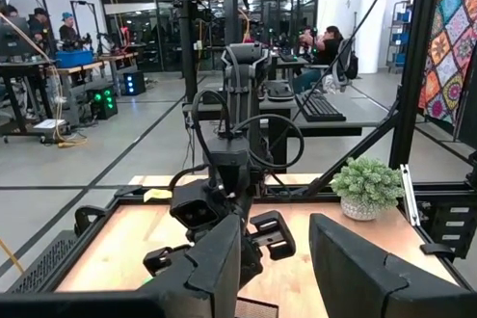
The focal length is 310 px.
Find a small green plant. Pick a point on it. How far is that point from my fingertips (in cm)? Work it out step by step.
Where the fingertips would meet: at (274, 224), depth ≈ 11.0 cm
Small green plant: at (368, 182), depth ≈ 67.1 cm
Ahead = object depth − fingertip depth = 67.1 − 11.0 = 56.1 cm
Right of the fingertips ≈ 25.6 cm
Down from the fingertips ≈ 0.9 cm
Total distance = √(ahead² + right² + down²) = √(56.1² + 25.6² + 0.9²) = 61.7 cm
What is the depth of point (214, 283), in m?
0.061
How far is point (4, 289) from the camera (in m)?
1.685
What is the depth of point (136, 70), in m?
5.643
